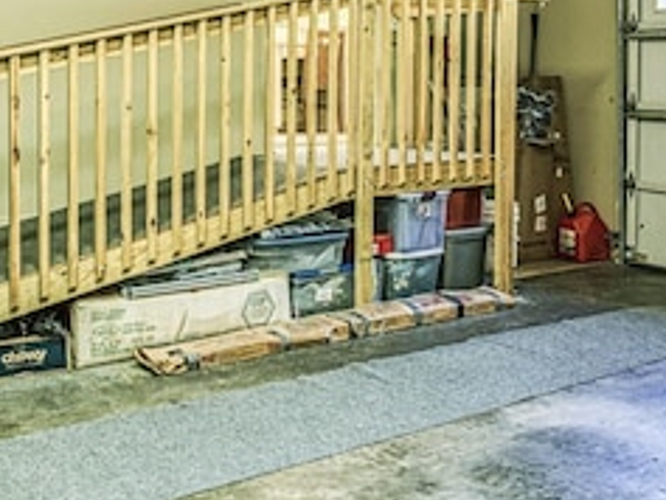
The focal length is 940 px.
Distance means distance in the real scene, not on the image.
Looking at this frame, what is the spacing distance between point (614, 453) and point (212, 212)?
2.61 m

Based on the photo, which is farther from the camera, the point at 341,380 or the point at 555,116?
the point at 555,116

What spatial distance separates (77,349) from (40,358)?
0.57 feet

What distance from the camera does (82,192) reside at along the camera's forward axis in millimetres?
5431

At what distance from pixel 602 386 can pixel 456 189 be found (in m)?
1.98

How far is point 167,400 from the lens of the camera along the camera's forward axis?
4.14m

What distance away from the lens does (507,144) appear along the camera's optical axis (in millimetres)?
5891

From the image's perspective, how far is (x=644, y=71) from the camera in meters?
6.92

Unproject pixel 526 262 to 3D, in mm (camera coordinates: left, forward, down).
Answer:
(-1496, 7291, 78)

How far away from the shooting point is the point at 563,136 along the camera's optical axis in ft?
24.7

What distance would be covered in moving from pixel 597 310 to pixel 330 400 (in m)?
2.32

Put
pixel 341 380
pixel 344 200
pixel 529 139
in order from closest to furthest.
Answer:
pixel 341 380
pixel 344 200
pixel 529 139

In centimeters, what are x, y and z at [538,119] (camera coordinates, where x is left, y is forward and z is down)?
(-160, 722, -103)

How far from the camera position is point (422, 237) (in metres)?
5.75

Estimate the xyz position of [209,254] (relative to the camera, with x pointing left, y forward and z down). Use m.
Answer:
(0.67, 5.07, 0.01)

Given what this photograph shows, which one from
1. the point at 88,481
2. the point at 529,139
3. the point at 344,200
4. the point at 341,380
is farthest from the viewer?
the point at 529,139

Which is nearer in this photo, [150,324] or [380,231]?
[150,324]

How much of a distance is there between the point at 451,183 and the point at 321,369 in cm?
171

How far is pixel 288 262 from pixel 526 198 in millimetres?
2745

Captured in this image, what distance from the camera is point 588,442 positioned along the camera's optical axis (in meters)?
3.65

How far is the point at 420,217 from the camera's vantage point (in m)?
5.69

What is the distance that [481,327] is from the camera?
5.37m

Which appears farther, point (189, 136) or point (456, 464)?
point (189, 136)
